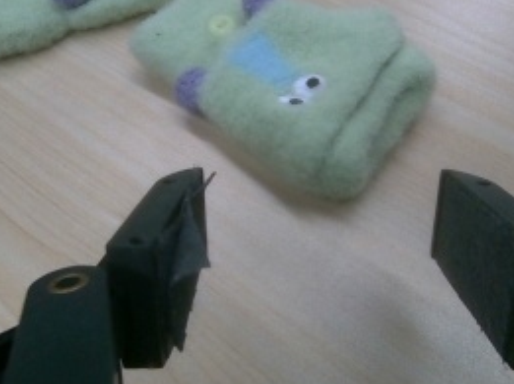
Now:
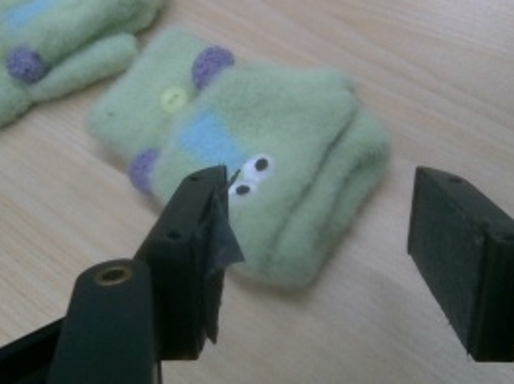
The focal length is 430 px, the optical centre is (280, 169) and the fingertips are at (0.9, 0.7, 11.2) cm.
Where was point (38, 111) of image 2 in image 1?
[73, 39]
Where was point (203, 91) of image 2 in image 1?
[255, 16]
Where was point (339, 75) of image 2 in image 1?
[385, 11]
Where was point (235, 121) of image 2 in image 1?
[285, 44]
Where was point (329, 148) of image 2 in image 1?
[382, 67]
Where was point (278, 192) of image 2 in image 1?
[335, 100]
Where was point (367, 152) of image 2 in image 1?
[416, 76]
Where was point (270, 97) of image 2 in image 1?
[321, 25]
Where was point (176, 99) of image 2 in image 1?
[224, 25]
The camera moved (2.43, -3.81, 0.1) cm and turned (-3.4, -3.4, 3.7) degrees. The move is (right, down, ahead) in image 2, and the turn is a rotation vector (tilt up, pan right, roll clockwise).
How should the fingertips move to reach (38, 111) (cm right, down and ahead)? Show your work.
Match in image 1: (73, 39)
Lens distortion: small
Without the rotation = (73, 39) rotated by (3.4, 3.4, -3.7) degrees = (91, 27)
Parallax in y = 27 − 111 = -84 px
Pixels from centre = 27 − 169 = -142 px
Depth = (focal length × move down − pixels from centre × move ahead) / parallax = (430 × (-3.81) − (-142) × 0.1) / (-84) = (-1638.3 − (-14.2)) / (-84) = -1624.1 / (-84) = 19.3 cm
Right of the camera = (x − centre x) × depth / focal length = (38 − 280) × 19.3 / 430 = -10.9 cm
Down from the camera = (y − centre y) × depth / focal length = (111 − 169) × 19.3 / 430 = -2.6 cm
Offset = (right, down, depth) − fingertips = (-10.9, -2.6, 19.3) − (0.9, 0.7, 11.2) = (-11.8, -3.3, 8.1) cm
Between the fingers? no
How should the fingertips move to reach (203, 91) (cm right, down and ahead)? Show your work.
Match in image 1: (255, 16)
Lens distortion: small
Without the rotation = (255, 16) rotated by (3.4, 3.4, -3.7) degrees = (269, -12)
Parallax in y = -12 − 91 = -103 px
Pixels from centre = -12 − 169 = -181 px
Depth = (focal length × move down − pixels from centre × move ahead) / parallax = (430 × (-3.81) − (-181) × 0.1) / (-103) = (-1638.3 − (-18.1)) / (-103) = -1620.2 / (-103) = 15.7 cm
Right of the camera = (x − centre x) × depth / focal length = (203 − 280) × 15.7 / 430 = -2.8 cm
Down from the camera = (y − centre y) × depth / focal length = (91 − 169) × 15.7 / 430 = -2.8 cm
Offset = (right, down, depth) − fingertips = (-2.8, -2.8, 15.7) − (0.9, 0.7, 11.2) = (-3.7, -3.5, 4.5) cm
Between the fingers? no
